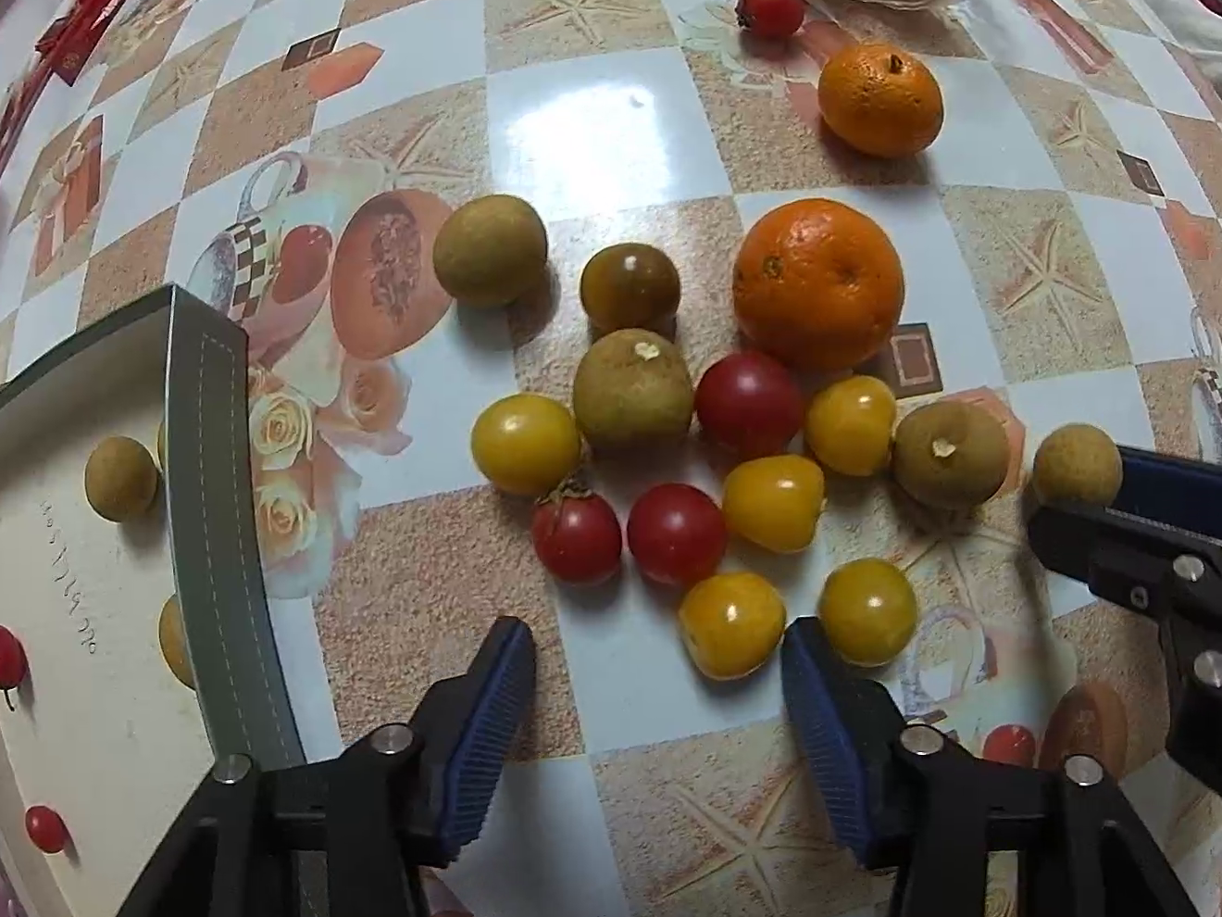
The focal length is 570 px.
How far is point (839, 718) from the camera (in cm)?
8.2
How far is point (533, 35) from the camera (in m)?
0.15
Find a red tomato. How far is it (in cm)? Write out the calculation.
Position in the image: (676, 533)
Opposite edges: (649, 488), (702, 579)
Size in pixels = √((702 − 649)² + (579 − 488)²) = 105 px
True size ≈ 2.1 cm
Depth = focal length × true size ÷ size in pixels = 570 × 2.1 ÷ 105 = 11.4 cm
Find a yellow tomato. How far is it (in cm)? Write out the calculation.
Position in the image: (731, 623)
Opposite edges: (685, 649), (782, 600)
Size in pixels = √((782 − 685)² + (649 − 600)²) = 109 px
True size ≈ 2.2 cm
Depth = focal length × true size ÷ size in pixels = 570 × 2.2 ÷ 109 = 11.5 cm
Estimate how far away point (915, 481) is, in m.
0.12
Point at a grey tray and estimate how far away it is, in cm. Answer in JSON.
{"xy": [208, 498], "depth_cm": 10.5}
